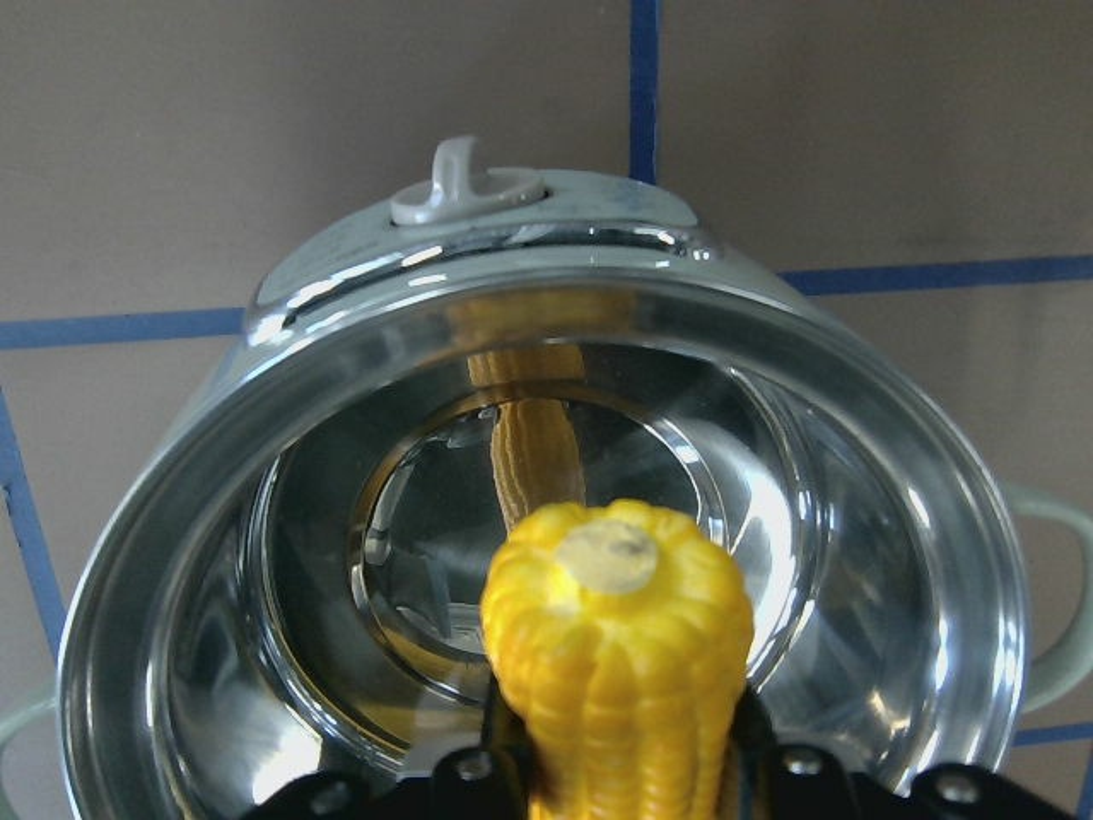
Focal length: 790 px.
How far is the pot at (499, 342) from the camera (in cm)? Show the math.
Actual size ≈ 18.5 cm
Edge pixels: (134, 485), (974, 453)
Size in pixels = sqrt((974 - 134)^2 + (485 - 453)^2) = 841 px
Distance = focal length * actual size / size in pixels = 790 * 18.5 / 841 = 17.4 cm
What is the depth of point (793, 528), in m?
0.260
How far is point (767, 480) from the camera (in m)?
0.262
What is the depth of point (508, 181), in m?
0.191
